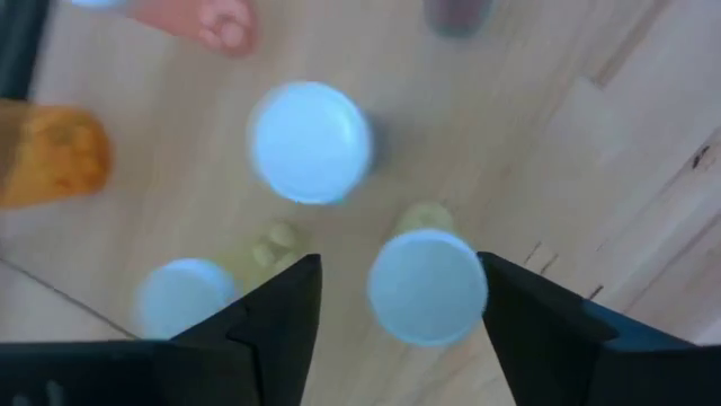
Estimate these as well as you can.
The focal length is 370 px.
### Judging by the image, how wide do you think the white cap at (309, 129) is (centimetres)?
2.8

